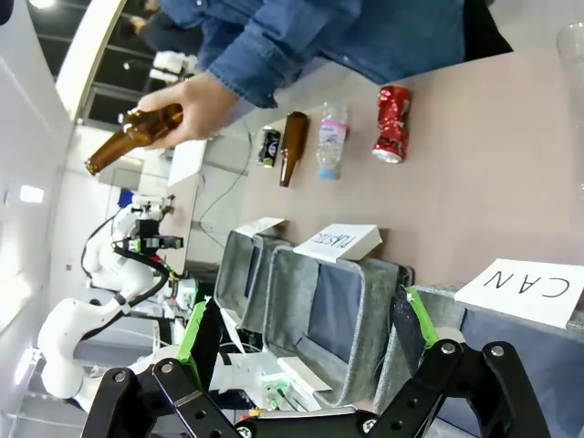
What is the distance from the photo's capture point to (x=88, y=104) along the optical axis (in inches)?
159.44

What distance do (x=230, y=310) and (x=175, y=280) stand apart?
1.234 meters

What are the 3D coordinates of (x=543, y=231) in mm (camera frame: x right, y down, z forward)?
(295, 7, 311)

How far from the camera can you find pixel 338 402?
0.427 metres

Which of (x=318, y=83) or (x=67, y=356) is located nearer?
(x=67, y=356)

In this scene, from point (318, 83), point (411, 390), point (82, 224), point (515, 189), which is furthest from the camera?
point (82, 224)

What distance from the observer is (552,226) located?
301mm

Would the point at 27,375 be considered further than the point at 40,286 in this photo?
No

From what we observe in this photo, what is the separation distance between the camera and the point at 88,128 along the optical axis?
4344 mm

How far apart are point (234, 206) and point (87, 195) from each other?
3.635 meters

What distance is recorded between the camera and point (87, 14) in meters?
3.395

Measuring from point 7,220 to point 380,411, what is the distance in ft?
12.226

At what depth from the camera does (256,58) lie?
1.249 feet

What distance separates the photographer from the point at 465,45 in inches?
19.05

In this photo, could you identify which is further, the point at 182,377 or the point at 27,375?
the point at 27,375

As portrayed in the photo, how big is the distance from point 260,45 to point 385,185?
31.8 cm

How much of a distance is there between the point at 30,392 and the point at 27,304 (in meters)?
1.146

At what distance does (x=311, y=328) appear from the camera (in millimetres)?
670

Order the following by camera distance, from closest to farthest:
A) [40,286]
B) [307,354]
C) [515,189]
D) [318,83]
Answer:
[515,189] < [307,354] < [318,83] < [40,286]

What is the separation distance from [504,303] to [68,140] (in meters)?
5.525

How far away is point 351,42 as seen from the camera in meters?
0.487

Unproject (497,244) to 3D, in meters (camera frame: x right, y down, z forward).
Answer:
(0.261, 0.024, 0.365)

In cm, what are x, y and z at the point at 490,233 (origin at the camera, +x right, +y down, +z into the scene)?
(25.7, 1.0, 37.7)
